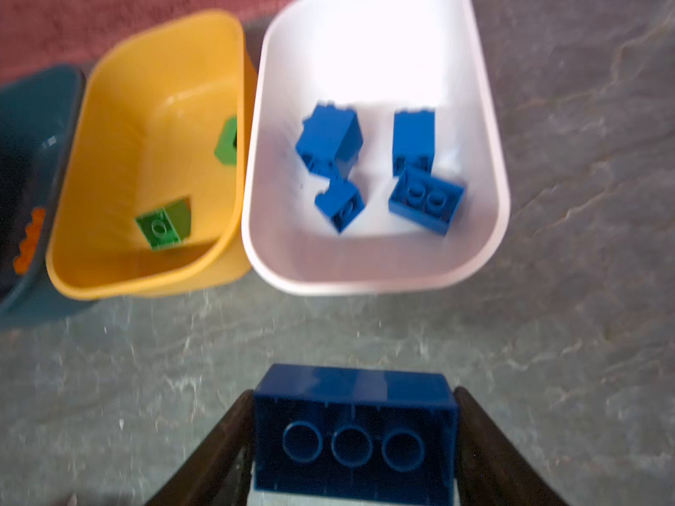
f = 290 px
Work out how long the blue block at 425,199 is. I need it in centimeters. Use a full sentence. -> The maximum extent of the blue block at 425,199 is roughly 4.8 cm.
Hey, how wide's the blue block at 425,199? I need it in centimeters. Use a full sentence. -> A gripper closing on the blue block at 425,199 needs an opening of about 3.4 cm.
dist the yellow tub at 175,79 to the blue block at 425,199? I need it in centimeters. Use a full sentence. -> The real-world distance between the yellow tub at 175,79 and the blue block at 425,199 is approximately 30.1 cm.
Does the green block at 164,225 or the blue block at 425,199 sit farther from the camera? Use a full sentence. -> As for the green block at 164,225 and the blue block at 425,199, the farther away is the green block.
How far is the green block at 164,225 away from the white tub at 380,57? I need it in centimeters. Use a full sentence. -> A straight line from the green block at 164,225 to the white tub at 380,57 would be 25.3 cm long.
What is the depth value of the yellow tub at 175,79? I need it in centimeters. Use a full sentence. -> The camera is separated from the yellow tub at 175,79 by 31.3 cm.
